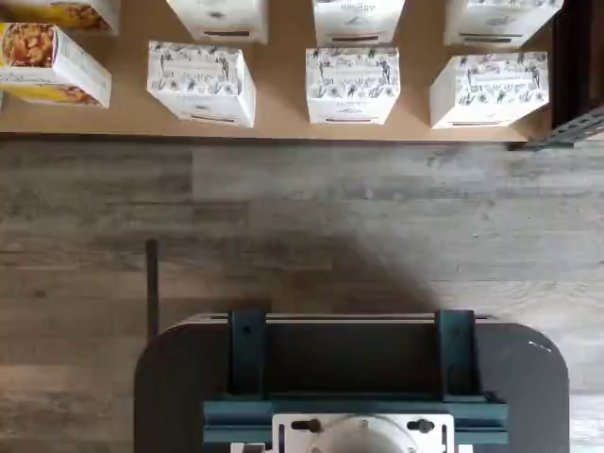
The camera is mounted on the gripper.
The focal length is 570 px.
Range to pixel [125, 360]? [inches] 39.7in
How far does pixel [110, 323] lie from the point of view of this shot? [inches] 39.7in
Tell me the distance from the camera to pixel [226, 127]. [inches] 36.7in
What is the Euclidean distance between pixel [39, 298] and pixel [51, 353]? [inches] 3.9in
I'd like to know the distance between pixel [145, 260] and pixel [367, 179]. [inches] 16.4in
Distance of pixel [145, 260] from the lens? [inches] 39.7in
What's the distance to pixel [51, 353] from the camera position? [inches] 39.8in
